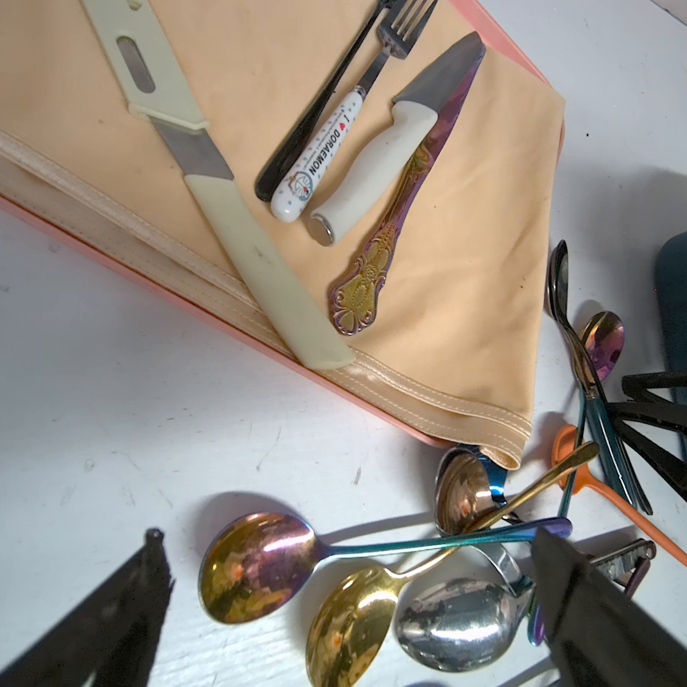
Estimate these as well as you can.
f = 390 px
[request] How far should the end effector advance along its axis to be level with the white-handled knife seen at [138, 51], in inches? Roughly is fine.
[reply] 5
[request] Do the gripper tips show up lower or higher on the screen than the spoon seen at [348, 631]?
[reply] higher
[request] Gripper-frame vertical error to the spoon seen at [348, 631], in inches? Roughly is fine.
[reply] down 4
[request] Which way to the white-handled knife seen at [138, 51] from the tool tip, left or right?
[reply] left
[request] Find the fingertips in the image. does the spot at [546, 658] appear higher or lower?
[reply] lower
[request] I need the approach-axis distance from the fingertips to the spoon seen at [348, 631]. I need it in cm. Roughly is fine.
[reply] 3
